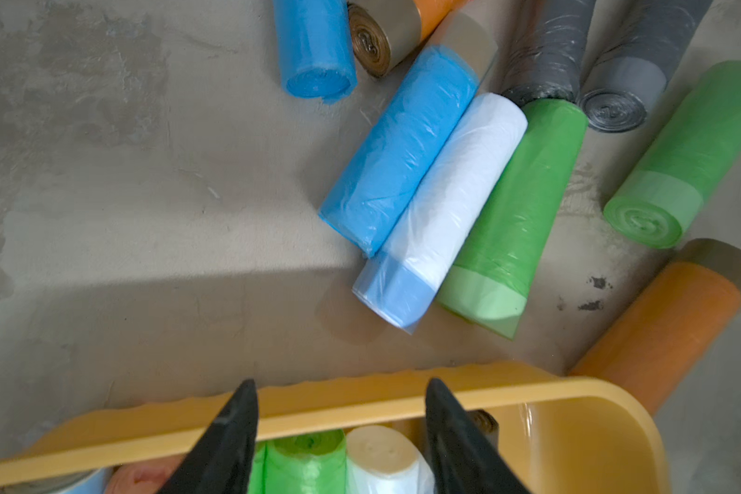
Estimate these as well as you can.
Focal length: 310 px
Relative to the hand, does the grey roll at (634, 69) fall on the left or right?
right
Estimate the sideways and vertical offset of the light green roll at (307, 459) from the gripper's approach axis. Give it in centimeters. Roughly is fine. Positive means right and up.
[-2, -9]
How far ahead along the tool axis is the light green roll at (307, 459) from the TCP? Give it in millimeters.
28
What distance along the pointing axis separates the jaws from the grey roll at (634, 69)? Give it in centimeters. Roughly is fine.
17
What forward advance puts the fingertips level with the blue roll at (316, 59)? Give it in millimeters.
129
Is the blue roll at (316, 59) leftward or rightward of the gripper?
left
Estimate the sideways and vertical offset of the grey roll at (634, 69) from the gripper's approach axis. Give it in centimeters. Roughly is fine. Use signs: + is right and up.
[20, 7]
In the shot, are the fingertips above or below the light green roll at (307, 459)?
above
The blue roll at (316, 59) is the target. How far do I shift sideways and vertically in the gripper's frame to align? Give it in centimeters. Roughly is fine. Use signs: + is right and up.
[-1, 8]
